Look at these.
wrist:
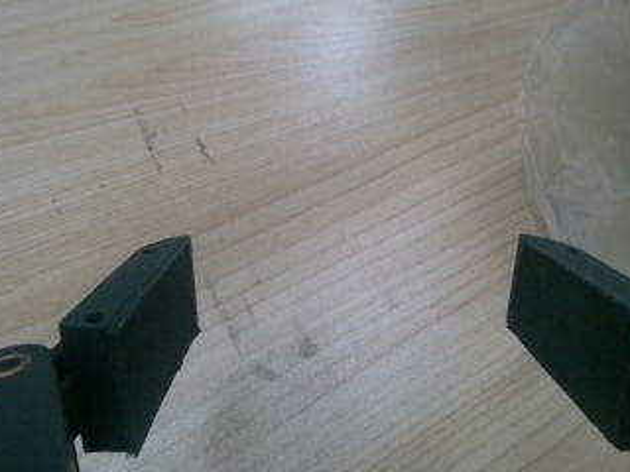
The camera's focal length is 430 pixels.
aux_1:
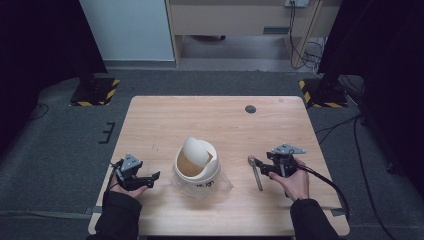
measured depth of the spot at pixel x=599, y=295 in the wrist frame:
7.3 cm
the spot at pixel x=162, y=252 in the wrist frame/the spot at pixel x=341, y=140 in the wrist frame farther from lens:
The spot at pixel x=341, y=140 in the wrist frame
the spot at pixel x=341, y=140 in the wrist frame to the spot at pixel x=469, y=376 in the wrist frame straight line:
11.4 cm
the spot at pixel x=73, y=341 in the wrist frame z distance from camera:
6.5 cm
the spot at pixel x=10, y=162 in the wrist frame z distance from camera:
18.2 cm
